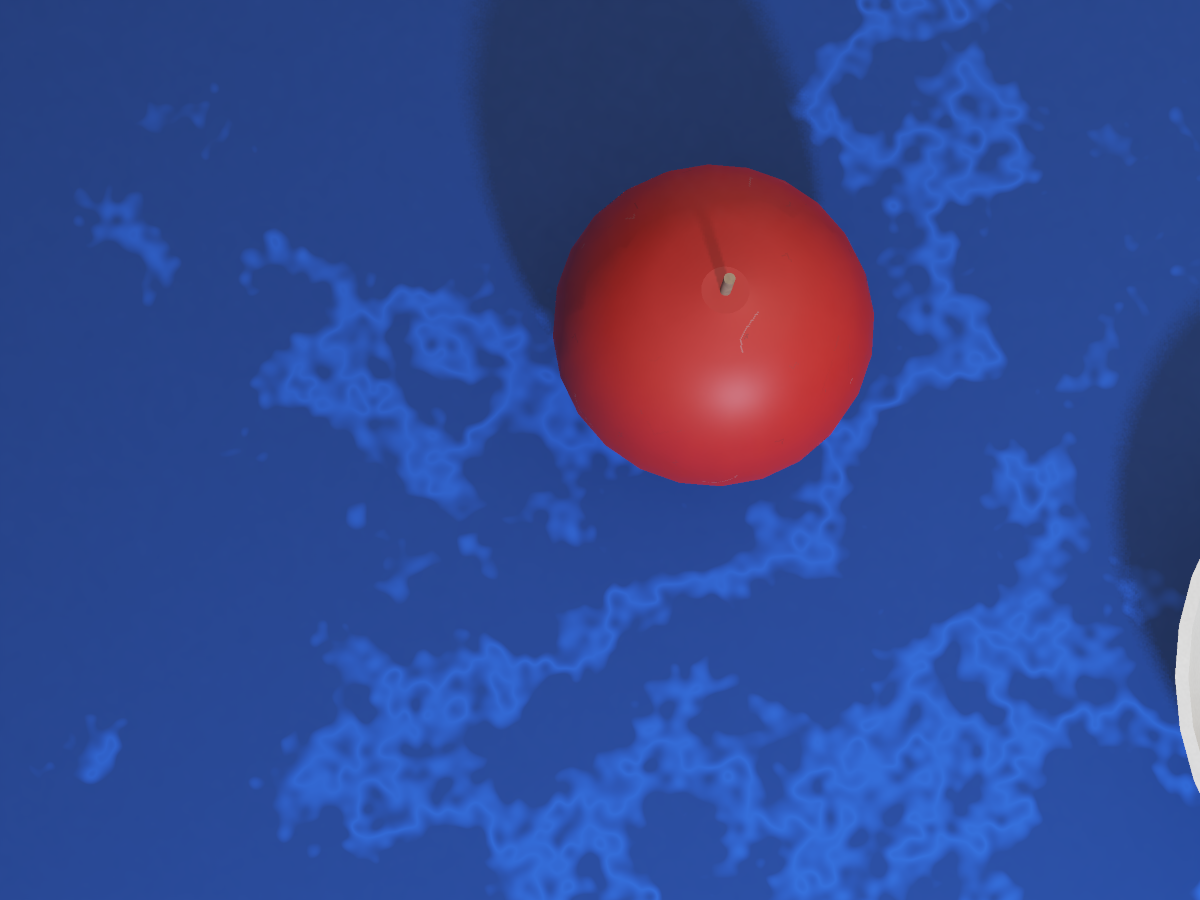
1. What is the depth value of the surface at x=23, y=354? Tell me briefly.
I'd estimate 0.642 m.
2. Find the distance between the surface at x=672, y=257 and the camera. Tell me briefly.
Maybe 0.585 m.
3. Give me the range from the camera to the surface at x=941, y=201. Tell me briefly.
Its depth is about 0.658 m.
4. What distance is the surface at x=303, y=536 from the camera at? Tell me briefly.
Looks like 0.636 m.
5. Please report the distance between the lens and the surface at x=891, y=678. Tell me briefly.
0.636 m from the camera.
6. Estimate depth: the surface at x=747, y=444. Tell me briefly.
Roughly 0.592 m.
